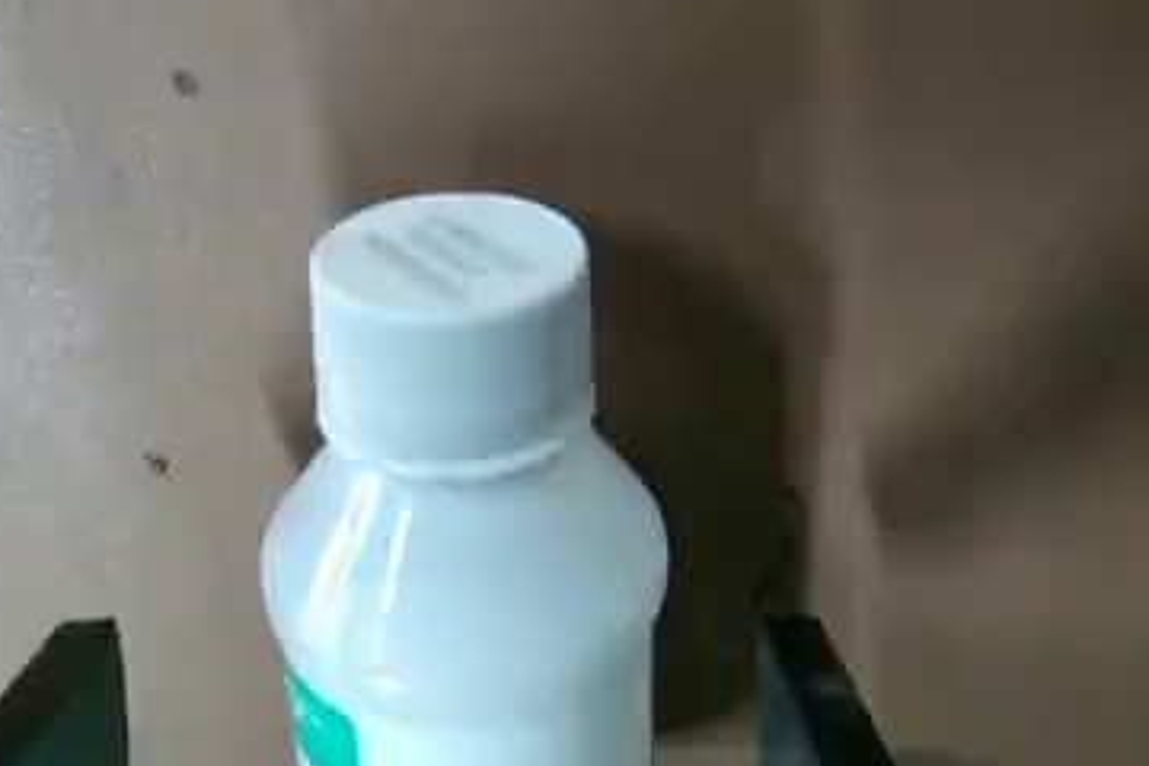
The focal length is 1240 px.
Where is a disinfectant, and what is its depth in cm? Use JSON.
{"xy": [458, 620], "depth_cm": 12.3}
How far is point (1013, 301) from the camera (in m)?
0.143
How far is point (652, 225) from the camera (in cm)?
14.5
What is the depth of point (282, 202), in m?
0.149
